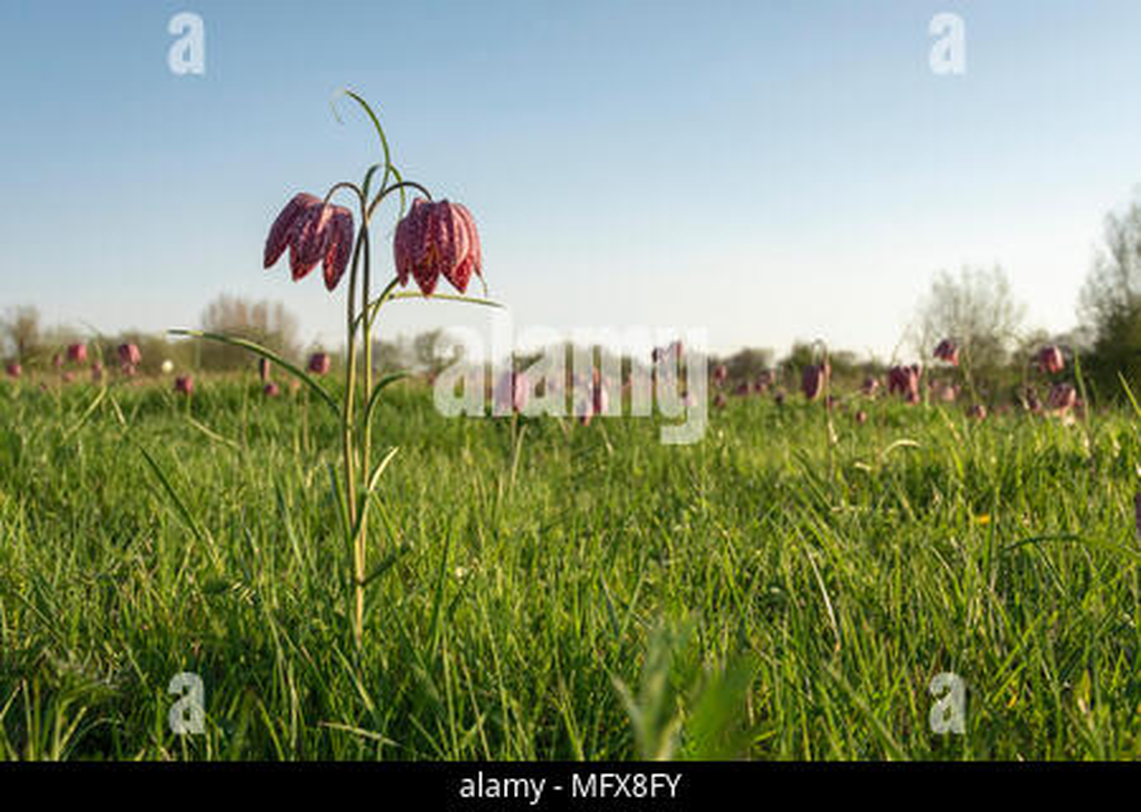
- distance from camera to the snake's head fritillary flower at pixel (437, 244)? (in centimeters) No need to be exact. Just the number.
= 46
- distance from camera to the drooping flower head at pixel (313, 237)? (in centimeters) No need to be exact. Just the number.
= 46
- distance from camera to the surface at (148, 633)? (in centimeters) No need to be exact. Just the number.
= 51
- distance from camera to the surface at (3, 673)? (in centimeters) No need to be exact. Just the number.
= 49
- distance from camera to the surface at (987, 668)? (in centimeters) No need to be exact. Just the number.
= 49
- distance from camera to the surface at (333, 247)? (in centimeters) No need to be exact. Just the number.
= 47
